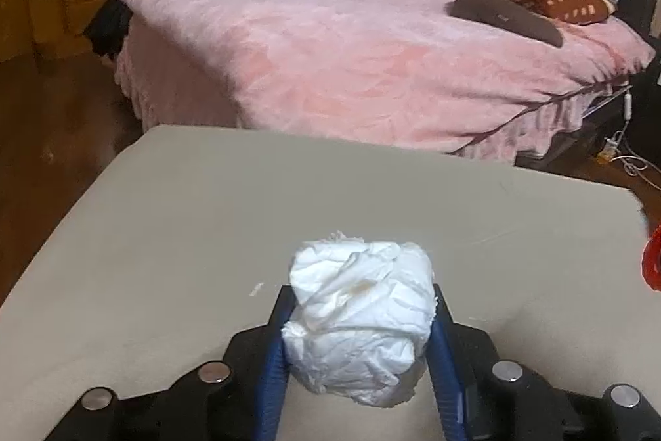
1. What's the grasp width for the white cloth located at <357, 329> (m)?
0.033 m
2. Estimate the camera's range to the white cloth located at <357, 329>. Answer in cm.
8.7 cm
